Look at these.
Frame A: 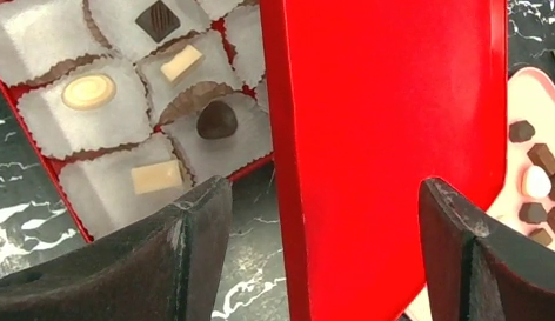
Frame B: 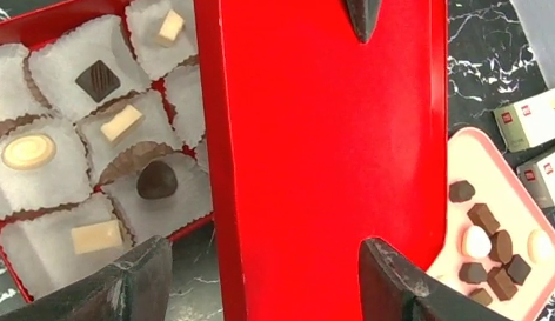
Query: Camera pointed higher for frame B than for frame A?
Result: yes
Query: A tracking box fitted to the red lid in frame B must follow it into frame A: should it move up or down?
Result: up
